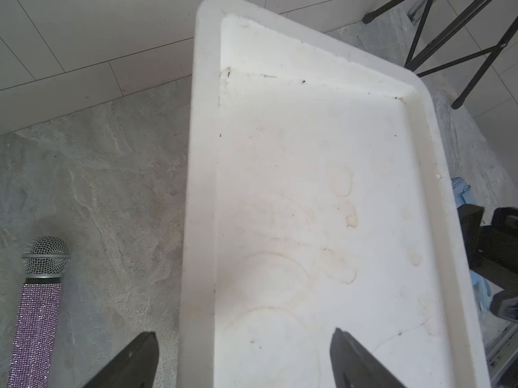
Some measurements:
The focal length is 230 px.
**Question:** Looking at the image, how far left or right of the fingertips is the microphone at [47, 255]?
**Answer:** 24.6 cm to the left

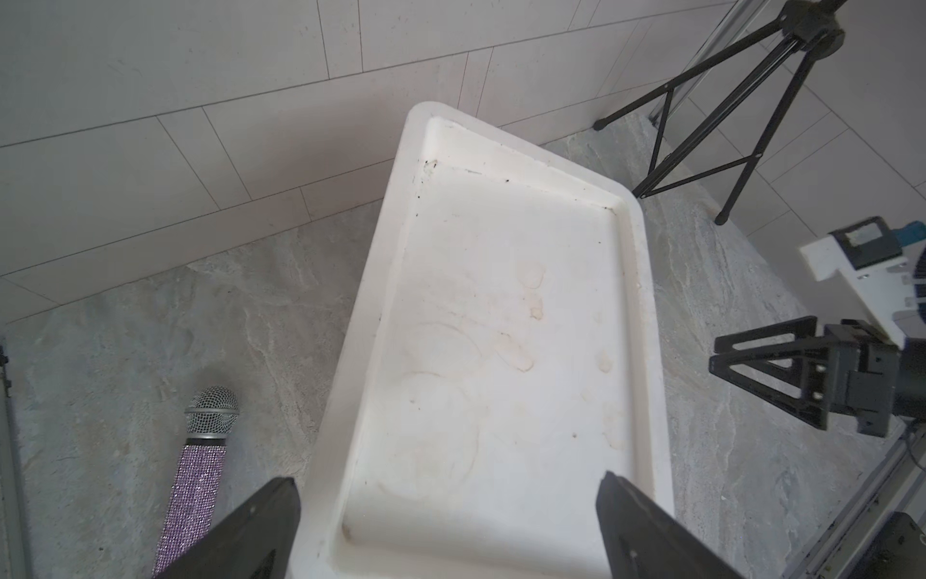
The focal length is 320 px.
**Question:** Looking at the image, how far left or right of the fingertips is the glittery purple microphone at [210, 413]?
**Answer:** 24.8 cm to the left

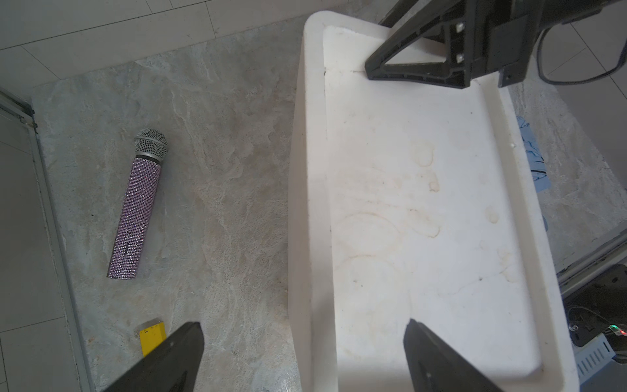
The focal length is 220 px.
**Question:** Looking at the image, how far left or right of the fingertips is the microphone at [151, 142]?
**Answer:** 25.4 cm to the left

